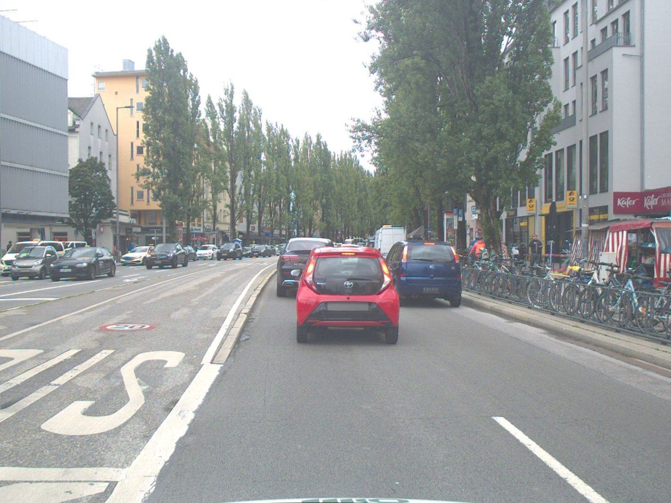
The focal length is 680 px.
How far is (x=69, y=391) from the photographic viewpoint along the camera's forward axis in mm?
6886

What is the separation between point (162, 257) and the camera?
141ft

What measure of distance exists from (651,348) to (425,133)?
28.6 meters

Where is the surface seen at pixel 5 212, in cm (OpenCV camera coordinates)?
(-2867, -319, 5813)

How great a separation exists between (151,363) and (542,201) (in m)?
48.1

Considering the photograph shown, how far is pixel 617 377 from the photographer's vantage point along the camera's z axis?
807cm

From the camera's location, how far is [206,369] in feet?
27.1

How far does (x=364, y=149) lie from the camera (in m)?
39.5

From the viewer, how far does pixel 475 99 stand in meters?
35.4

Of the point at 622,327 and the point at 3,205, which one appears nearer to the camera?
the point at 622,327

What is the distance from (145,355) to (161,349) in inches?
21.2

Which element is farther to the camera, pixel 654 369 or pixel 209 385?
pixel 654 369

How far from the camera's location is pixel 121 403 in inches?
257

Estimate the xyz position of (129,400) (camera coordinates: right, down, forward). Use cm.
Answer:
(-204, 141, 667)

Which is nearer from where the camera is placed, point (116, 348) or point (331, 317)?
point (116, 348)

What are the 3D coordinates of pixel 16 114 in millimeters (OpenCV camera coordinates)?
(-28621, -11737, 60149)

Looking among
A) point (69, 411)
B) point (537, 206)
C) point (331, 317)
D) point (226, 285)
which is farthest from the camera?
point (537, 206)

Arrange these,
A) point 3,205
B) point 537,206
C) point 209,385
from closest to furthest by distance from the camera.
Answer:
point 209,385
point 537,206
point 3,205

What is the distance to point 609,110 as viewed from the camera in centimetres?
4097

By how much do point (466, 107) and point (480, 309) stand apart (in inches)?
797

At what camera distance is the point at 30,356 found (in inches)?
349

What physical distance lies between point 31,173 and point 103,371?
60.5 meters

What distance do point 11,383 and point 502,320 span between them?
9.81m
